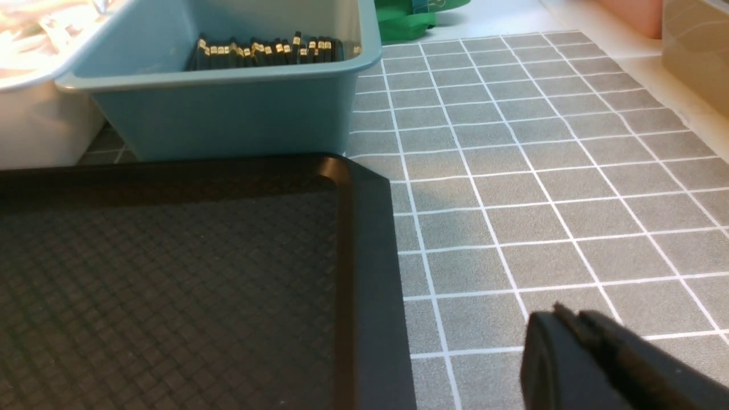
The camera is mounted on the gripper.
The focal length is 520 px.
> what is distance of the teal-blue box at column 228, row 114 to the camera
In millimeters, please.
380
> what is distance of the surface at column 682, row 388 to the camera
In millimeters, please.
78
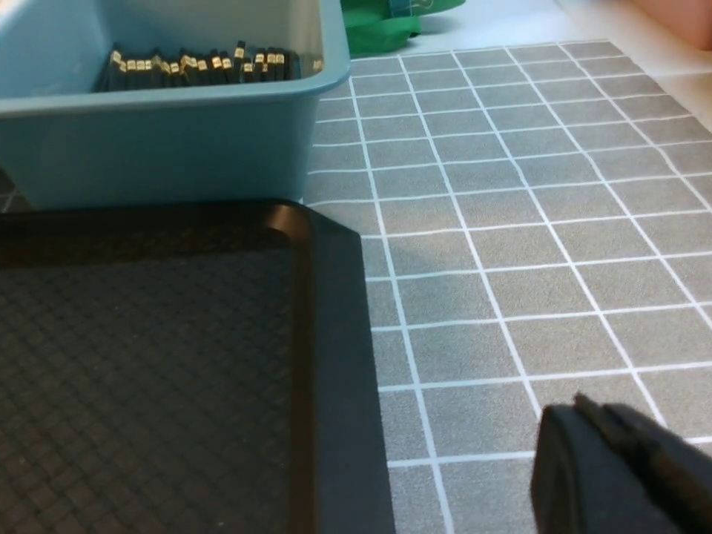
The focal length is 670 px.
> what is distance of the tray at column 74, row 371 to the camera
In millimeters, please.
321
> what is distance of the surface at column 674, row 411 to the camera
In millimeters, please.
300
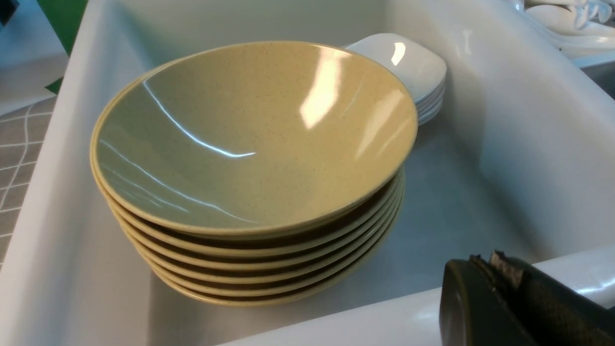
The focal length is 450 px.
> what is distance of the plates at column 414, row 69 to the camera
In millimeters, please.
487
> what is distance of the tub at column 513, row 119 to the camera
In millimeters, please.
374
